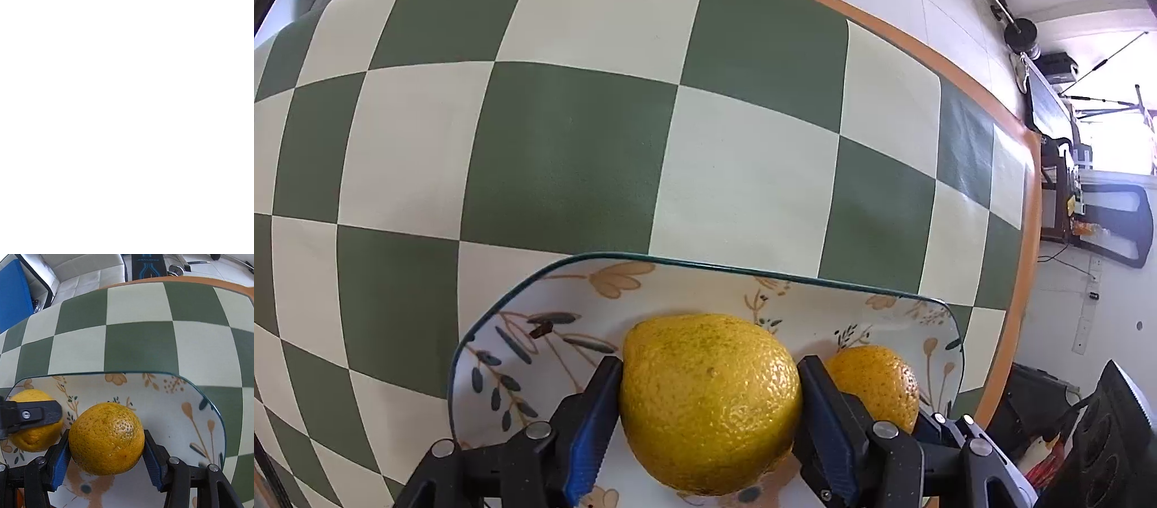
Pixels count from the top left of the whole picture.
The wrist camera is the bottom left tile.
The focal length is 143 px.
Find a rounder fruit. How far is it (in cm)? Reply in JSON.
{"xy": [106, 438], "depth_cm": 8.3}
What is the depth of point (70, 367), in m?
0.17
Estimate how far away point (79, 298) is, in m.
0.18
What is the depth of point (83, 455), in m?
0.09
